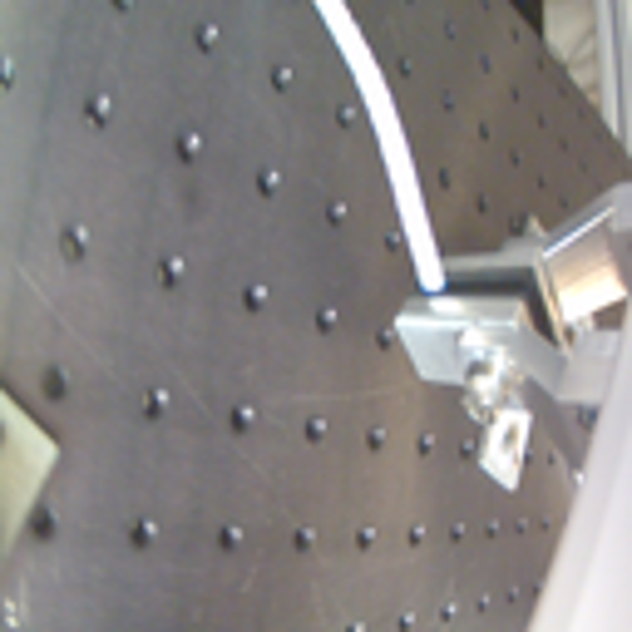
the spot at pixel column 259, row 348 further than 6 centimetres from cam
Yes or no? Yes.
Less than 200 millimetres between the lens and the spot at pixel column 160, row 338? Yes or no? Yes.
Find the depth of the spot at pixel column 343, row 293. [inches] 6.2
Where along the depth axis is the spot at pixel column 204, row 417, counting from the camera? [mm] 129
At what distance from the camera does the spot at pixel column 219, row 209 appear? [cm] 13.3
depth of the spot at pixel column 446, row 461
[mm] 185
